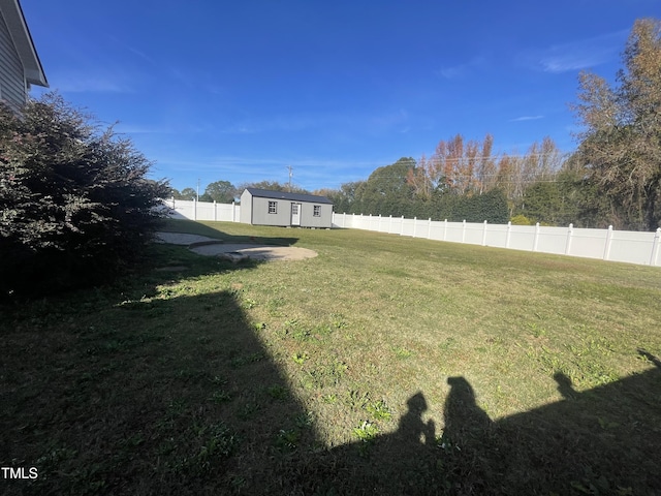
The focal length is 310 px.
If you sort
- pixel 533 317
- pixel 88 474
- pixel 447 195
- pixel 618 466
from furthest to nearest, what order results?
pixel 447 195 → pixel 533 317 → pixel 618 466 → pixel 88 474

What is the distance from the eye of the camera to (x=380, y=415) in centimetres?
210

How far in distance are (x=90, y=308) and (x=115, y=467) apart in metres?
2.75

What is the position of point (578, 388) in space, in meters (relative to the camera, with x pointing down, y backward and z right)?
(1.22, -2.67, 2.17)

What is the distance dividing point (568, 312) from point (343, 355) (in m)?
4.22

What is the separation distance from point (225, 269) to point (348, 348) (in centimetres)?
402

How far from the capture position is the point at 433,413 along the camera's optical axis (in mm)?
2178

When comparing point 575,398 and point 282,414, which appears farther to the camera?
point 575,398

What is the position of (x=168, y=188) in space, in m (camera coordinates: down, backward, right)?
(-1.14, -5.84, -3.09)

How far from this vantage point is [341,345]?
3.14 meters

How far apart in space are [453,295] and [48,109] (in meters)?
6.50

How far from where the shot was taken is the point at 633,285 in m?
7.73

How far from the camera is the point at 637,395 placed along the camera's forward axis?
8.48 ft

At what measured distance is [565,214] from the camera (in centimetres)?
2573

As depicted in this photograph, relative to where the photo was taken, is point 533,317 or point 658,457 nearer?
point 658,457

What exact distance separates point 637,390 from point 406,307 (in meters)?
2.50

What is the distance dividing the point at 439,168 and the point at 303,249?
33.8m

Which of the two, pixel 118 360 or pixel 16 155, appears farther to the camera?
pixel 16 155

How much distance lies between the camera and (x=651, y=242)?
13.1m

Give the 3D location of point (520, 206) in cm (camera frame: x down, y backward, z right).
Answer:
(-438, -3200, 1986)

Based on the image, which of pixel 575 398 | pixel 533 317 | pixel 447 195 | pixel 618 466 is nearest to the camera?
pixel 618 466

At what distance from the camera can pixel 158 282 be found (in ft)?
16.0

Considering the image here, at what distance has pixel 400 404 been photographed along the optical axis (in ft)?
7.39
